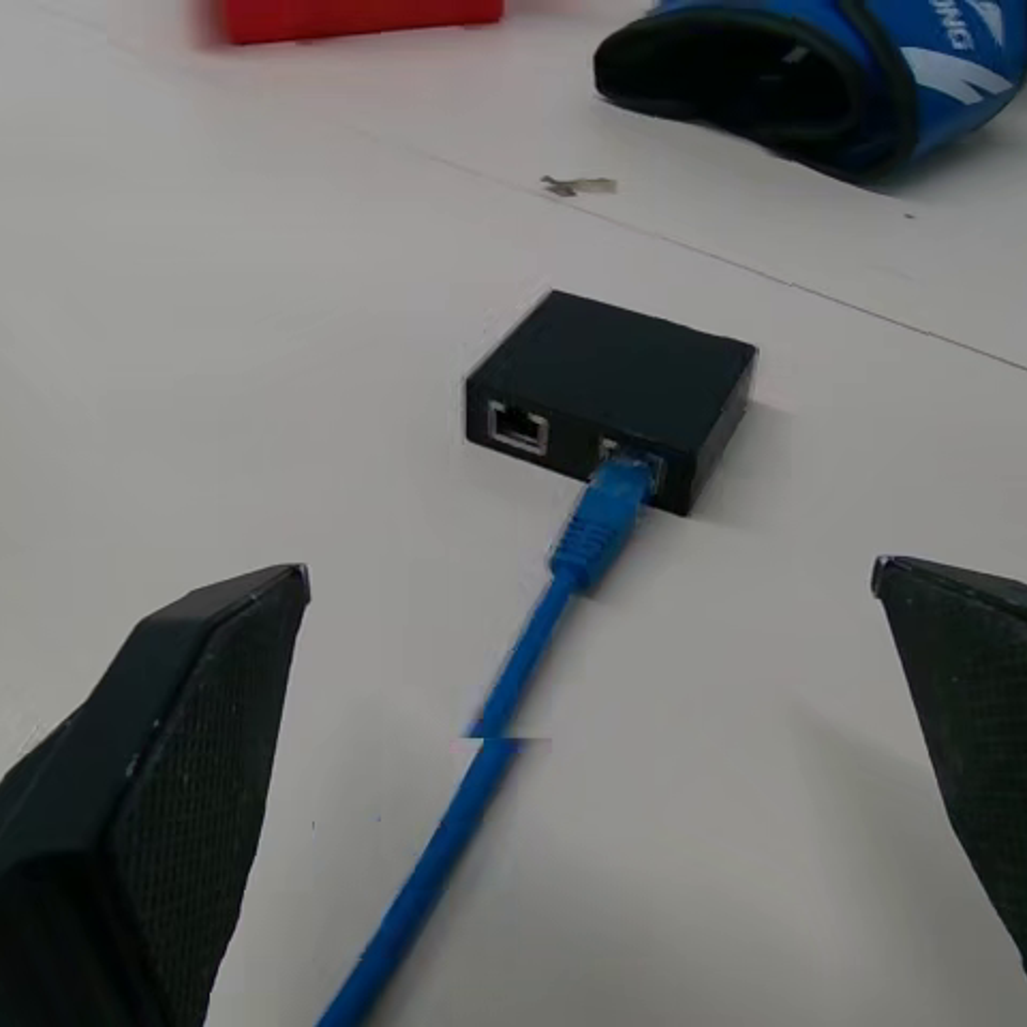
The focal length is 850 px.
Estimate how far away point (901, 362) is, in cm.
22.5
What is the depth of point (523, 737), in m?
0.143
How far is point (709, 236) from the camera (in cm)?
27.4
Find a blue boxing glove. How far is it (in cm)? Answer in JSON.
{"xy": [852, 86], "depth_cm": 27.7}
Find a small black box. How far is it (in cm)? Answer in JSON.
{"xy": [591, 379], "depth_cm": 18.9}
